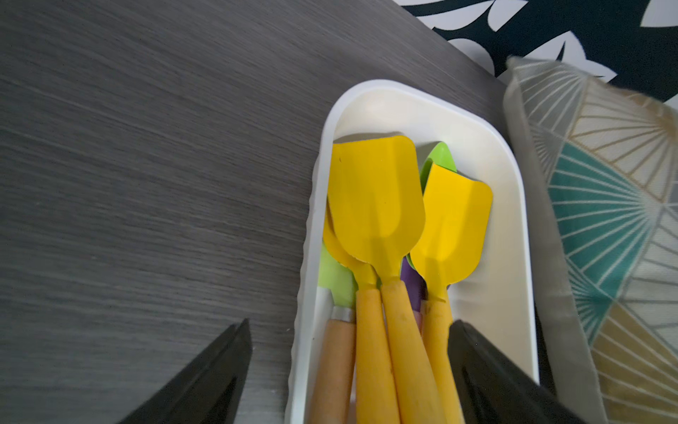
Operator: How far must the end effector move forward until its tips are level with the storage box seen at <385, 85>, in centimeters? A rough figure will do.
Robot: About 11 centimeters.
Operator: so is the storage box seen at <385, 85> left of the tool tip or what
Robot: Nope.
